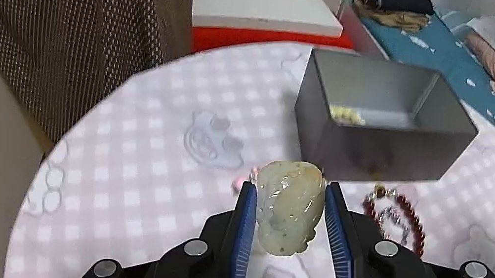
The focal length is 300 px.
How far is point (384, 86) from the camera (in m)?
0.299
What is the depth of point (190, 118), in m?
0.260
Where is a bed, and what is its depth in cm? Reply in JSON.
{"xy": [458, 47], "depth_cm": 128.6}
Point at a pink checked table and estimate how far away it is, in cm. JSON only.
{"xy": [117, 192], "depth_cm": 19.2}
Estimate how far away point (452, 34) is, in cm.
137.4
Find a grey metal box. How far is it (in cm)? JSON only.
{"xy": [389, 152], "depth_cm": 22.4}
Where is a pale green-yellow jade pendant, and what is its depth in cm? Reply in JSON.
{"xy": [290, 221], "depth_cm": 11.7}
